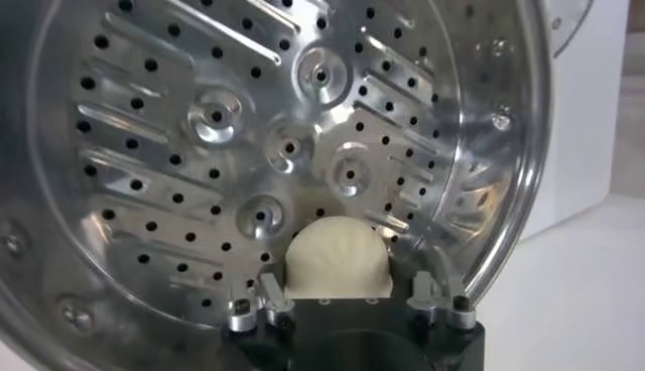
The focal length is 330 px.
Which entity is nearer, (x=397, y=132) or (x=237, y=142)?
(x=237, y=142)

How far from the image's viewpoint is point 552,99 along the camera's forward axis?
0.657 feet

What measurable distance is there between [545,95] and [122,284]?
0.924ft

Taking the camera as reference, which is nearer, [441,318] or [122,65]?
[441,318]

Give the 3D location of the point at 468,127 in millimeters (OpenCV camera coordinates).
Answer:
(110, -49, 255)

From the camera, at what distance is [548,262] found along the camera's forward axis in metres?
0.510

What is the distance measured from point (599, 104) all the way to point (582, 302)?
318 mm

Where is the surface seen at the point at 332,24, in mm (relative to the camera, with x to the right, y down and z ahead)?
(5, -107, 211)

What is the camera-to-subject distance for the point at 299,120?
22.0 centimetres

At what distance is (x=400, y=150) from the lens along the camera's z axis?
10.04 inches

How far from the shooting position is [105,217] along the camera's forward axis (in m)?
0.193

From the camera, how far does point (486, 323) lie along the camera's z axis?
1.458ft

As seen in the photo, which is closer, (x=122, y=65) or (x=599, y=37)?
(x=122, y=65)

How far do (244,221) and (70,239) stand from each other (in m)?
0.097

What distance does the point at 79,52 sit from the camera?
16.7 cm

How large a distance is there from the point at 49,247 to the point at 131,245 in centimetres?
4.0

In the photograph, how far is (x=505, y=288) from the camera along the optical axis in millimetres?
488
